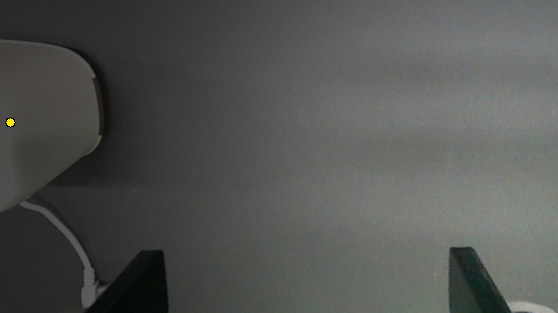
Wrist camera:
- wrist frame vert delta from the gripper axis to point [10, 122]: 20 mm up
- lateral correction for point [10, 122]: 266 mm to the left
